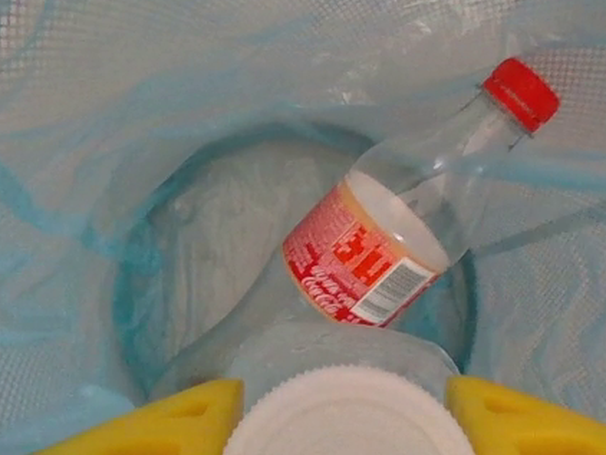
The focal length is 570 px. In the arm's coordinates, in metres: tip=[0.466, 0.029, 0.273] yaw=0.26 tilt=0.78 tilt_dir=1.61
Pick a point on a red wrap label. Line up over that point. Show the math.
Red wrap label: at (358, 274)
Spot straight below the gripper: (345, 411)
Gap right in the picture ≈ 0.031 m
Gap up in the picture ≈ 0.043 m
Picture right, in the arm's axes = (cos(yaw), sin(yaw)) = (cos(0.26), sin(0.26)) = (0.966, 0.257)
Picture up, in the arm's axes = (-sin(yaw), cos(yaw)) = (-0.257, 0.966)
Move = gap right × picture right + gap up × picture up = 0.031 × (0.966, 0.257) + 0.043 × (-0.257, 0.966) = (0.019, 0.050) m
New position = tip + move = (0.466, 0.029) + (0.019, 0.050) = (0.485, 0.079) m
Distance to move = √(0.019² + 0.050²) = 0.053 m
Already lined up (within 0.02 m)? 0.053 ≥ 0.02, so no
